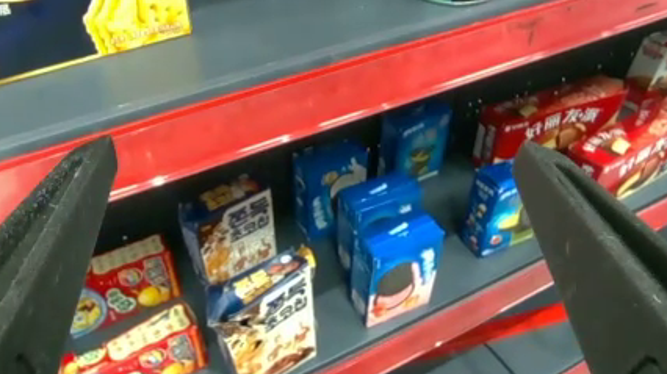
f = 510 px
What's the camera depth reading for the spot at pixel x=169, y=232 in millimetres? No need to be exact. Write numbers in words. Six hundred eighty-seven millimetres.
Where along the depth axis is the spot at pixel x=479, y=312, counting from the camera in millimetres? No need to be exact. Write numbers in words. Seven hundred fourteen millimetres.
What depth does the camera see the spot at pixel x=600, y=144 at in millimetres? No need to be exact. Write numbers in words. Seven hundred sixty-one millimetres.
